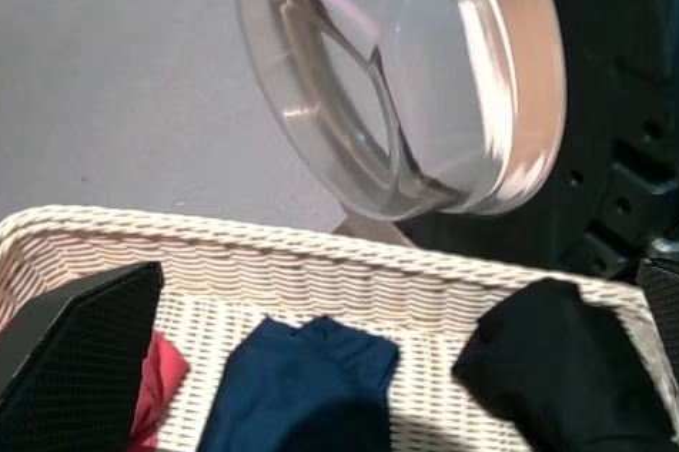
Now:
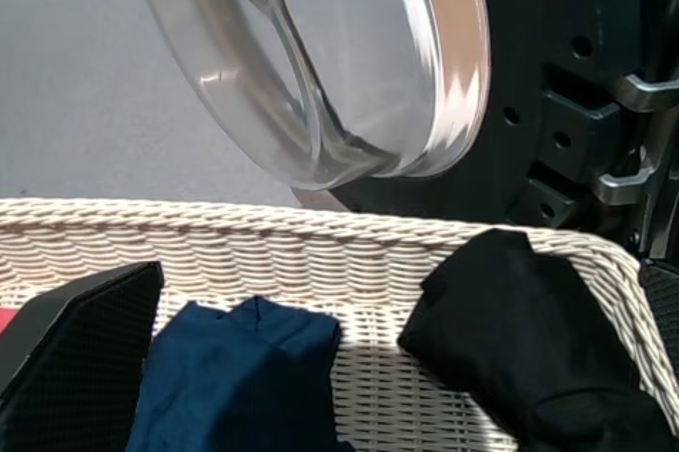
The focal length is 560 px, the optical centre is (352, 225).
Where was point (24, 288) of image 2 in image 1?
hidden
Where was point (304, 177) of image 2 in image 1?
[373, 208]
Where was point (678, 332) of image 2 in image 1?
on the gripper
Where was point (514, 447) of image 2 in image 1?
out of view
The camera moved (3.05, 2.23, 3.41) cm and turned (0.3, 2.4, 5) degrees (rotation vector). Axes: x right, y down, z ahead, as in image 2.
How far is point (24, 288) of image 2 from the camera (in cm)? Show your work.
Same point in image 1: hidden, so can't triangulate
Estimated depth ≈ 37.0 cm
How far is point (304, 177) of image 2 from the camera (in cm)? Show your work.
Same point in image 1: (373, 208)
Lens distortion: small
Without the rotation = (373, 208) rotated by (-0.3, -2.4, -5) degrees = (348, 210)
Parallax in x = 348 − 304 = 44 px
Pixels from centre = 348 − 352 = -4 px
Depth = (focal length × move right − pixels from centre × move ahead) ÷ parallax = (560 × 3.05 − (-4) × 3.41) ÷ 44 = (1708 − (-13.64)) ÷ 44 = 1721.64 ÷ 44 = 39.1 cm
